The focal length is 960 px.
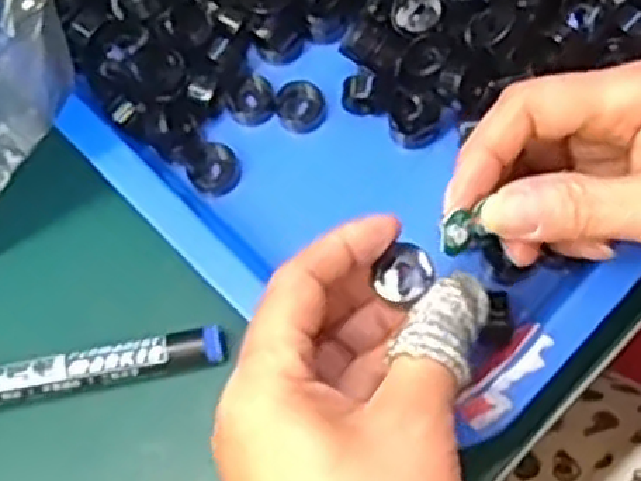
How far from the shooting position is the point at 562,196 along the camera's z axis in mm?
301

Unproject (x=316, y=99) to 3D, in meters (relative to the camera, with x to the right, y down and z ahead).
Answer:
(-0.001, -0.062, 0.422)

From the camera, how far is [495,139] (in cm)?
30.2

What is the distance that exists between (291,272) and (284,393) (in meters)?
0.041

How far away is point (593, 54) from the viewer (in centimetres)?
39.0

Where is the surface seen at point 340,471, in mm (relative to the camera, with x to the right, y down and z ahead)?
(6, 60, 261)

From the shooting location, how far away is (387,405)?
0.274 metres

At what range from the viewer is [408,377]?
28.2cm

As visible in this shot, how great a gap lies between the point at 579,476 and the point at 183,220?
0.298m

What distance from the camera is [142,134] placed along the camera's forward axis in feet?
1.345

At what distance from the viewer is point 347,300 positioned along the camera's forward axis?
0.333 metres

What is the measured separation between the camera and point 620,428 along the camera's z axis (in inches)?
22.01

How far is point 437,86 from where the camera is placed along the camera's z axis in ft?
1.298

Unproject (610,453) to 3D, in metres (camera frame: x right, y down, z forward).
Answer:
(0.166, 0.121, 0.548)
